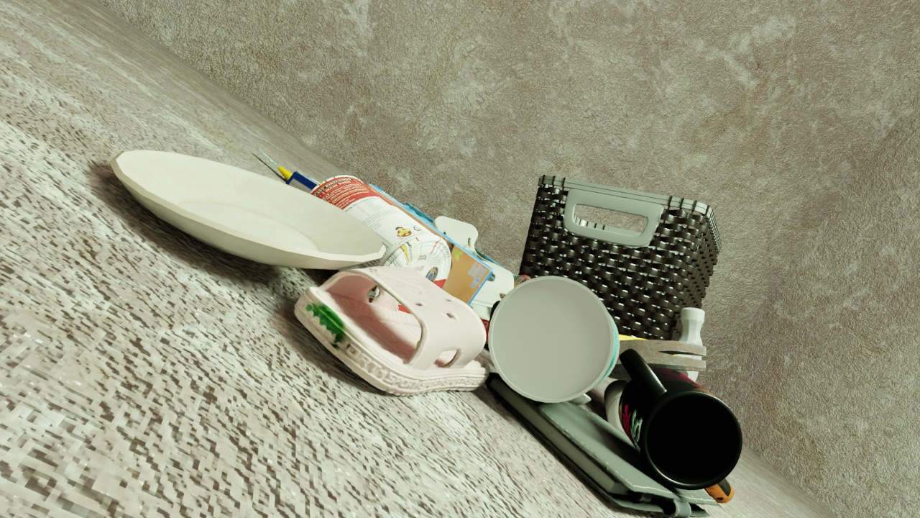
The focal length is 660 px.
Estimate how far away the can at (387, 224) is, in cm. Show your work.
Opposite edges: (318, 183), (446, 279)
True size ≈ 14.0 cm
Size in pixels = √((446 - 318)² + (279 - 183)²) = 160 px
Distance from the camera = focal length × true size / size in pixels = 660 × 14.0 / 160 = 57.8 cm
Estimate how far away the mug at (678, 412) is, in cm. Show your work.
Opposite edges: (619, 397), (733, 468)
True size ≈ 11.9 cm
Size in pixels = √((733 - 619)² + (468 - 397)²) = 134 px
Distance from the camera = focal length × true size / size in pixels = 660 × 11.9 / 134 = 58.6 cm
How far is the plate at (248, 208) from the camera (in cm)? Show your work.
Opposite edges: (110, 163), (383, 254)
True size ≈ 20.2 cm
Size in pixels = √((383 - 110)² + (254 - 163)²) = 288 px
Distance from the camera = focal length × true size / size in pixels = 660 × 20.2 / 288 = 46.3 cm
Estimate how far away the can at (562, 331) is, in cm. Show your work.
Opposite edges: (487, 339), (619, 340)
True size ≈ 11.7 cm
Size in pixels = √((619 - 487)² + (340 - 339)²) = 132 px
Distance from the camera = focal length × true size / size in pixels = 660 × 11.7 / 132 = 58.5 cm
